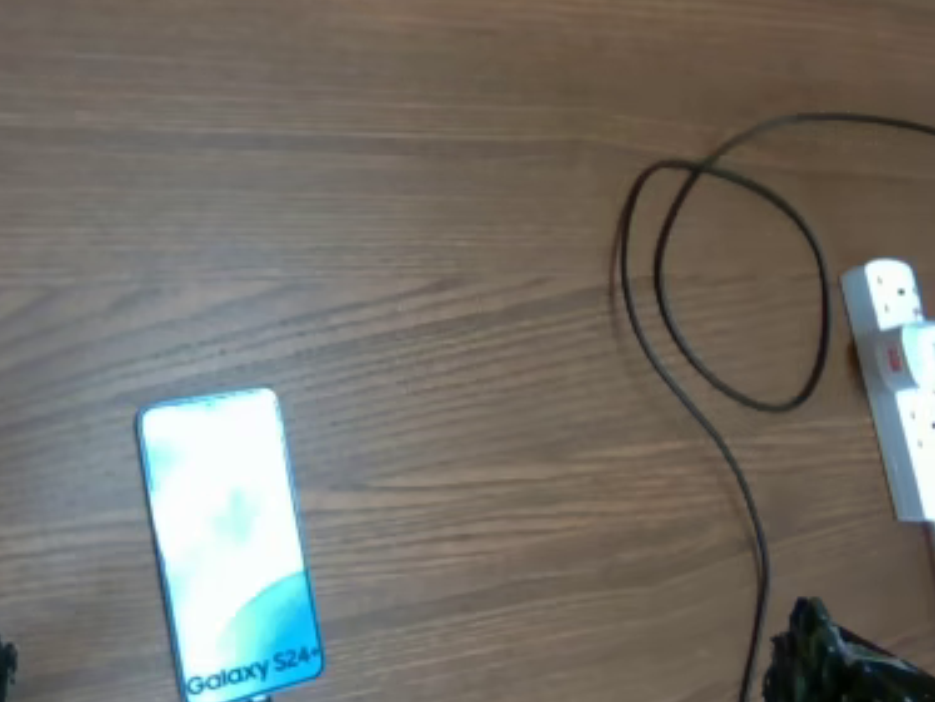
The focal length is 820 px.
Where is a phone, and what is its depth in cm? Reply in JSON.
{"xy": [221, 490], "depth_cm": 43.1}
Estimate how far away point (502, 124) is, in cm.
55.7
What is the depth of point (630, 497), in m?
0.54
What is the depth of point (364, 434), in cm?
47.7
